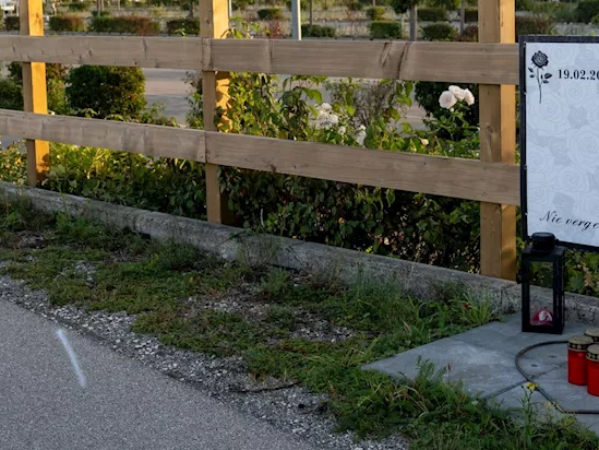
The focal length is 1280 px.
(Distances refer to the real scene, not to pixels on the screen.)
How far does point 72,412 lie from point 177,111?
1794cm

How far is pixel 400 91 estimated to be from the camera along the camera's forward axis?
23.8 feet

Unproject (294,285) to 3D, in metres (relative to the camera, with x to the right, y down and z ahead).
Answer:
(-0.03, 0.33, 6.87)

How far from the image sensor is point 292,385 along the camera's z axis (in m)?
5.31

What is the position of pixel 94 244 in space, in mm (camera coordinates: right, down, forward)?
(-1299, 122, 8229)

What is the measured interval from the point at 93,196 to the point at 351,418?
190 inches

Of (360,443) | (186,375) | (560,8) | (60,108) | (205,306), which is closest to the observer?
(360,443)

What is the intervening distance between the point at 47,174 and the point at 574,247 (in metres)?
5.12

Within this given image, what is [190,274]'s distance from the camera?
722 centimetres

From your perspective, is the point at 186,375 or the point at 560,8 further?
the point at 560,8

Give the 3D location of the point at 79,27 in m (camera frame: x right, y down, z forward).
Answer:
(-9.63, -8.63, 56.88)

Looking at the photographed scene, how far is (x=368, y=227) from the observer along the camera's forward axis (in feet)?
23.4

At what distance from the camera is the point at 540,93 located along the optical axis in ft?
19.2

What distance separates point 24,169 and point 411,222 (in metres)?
4.62

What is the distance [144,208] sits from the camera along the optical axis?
8800mm

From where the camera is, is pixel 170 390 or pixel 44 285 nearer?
pixel 170 390

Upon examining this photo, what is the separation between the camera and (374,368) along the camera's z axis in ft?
17.1

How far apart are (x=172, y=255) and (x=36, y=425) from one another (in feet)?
8.60

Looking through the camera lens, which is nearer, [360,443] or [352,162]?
[360,443]

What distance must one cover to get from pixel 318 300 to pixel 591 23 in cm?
4393

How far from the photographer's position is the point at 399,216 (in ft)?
23.5

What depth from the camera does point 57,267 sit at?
7693 mm

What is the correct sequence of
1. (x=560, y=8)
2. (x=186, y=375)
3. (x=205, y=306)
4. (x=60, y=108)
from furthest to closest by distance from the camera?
(x=560, y=8), (x=60, y=108), (x=205, y=306), (x=186, y=375)
